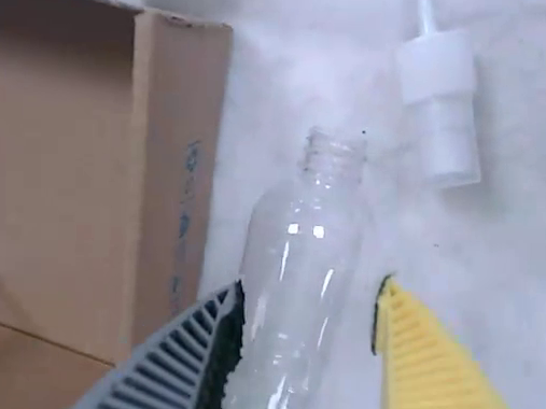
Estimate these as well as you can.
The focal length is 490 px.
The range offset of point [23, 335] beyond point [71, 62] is 0.045 metres.
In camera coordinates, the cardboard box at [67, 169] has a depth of 0.228 metres.
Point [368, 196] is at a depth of 0.181 metres.
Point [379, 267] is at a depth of 0.188 metres.
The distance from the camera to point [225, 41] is 0.177 metres.
